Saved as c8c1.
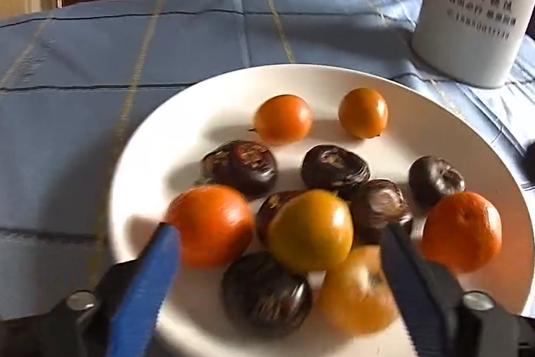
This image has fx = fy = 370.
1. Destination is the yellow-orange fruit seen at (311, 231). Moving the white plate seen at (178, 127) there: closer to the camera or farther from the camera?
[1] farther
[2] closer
2
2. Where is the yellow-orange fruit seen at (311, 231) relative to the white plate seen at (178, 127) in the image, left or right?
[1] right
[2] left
1
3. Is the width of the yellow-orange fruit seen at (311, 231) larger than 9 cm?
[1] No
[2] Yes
1
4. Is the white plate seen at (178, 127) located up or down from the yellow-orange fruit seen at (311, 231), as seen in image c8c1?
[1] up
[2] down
1
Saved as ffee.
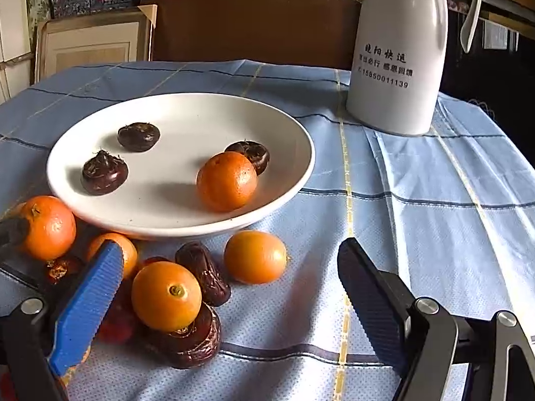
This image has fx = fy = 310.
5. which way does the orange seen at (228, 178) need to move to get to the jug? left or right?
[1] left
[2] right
2
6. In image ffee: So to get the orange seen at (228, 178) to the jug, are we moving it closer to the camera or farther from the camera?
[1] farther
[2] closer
1
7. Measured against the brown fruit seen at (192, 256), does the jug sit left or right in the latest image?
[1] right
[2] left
1
